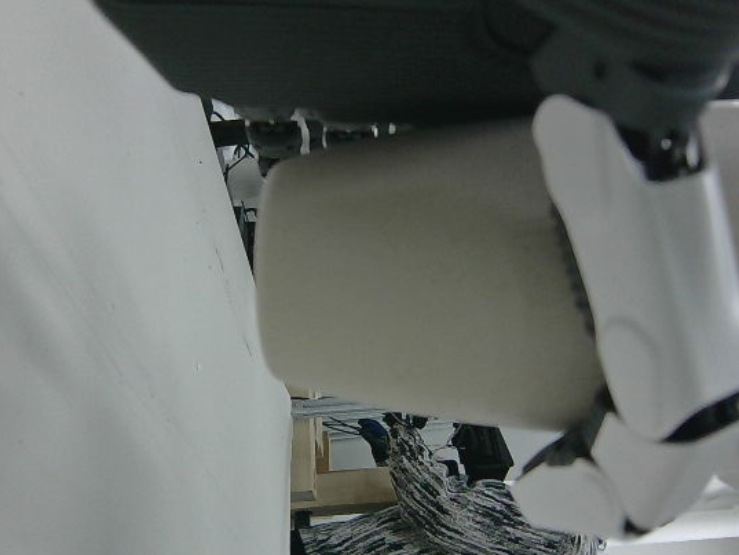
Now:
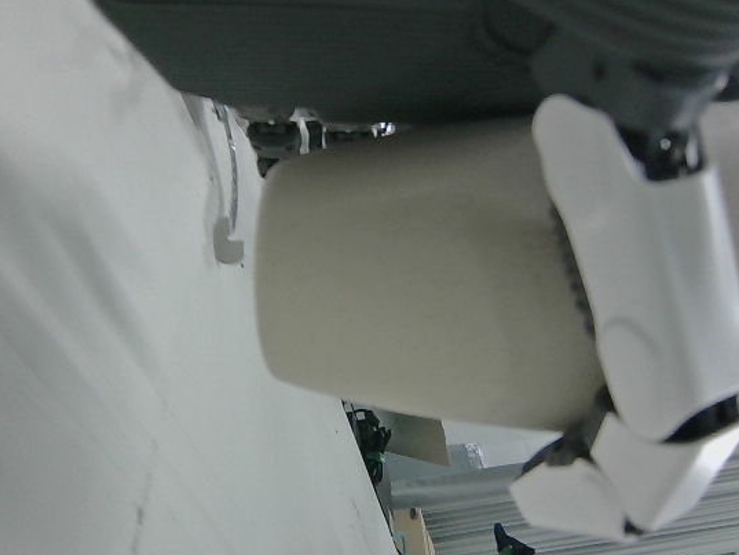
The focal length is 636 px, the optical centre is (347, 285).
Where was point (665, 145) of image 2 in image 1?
on the gripper
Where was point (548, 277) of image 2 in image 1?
moved
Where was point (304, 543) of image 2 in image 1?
[126, 212]
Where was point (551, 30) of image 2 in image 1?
on the gripper
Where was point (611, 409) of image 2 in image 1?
on the gripper
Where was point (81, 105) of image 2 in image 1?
out of view
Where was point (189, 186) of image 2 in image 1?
out of view
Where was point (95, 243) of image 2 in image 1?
out of view
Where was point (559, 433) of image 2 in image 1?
on the gripper
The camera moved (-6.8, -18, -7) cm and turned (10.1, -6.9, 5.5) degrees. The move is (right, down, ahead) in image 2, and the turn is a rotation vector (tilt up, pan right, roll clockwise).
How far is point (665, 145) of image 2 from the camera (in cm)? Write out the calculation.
In image 1: it moves with the camera, so can't triangulate
Depth ≈ 7.2 cm
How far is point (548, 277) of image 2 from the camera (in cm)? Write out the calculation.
In image 1: it moved, so can't triangulate
Depth ≈ 9.9 cm
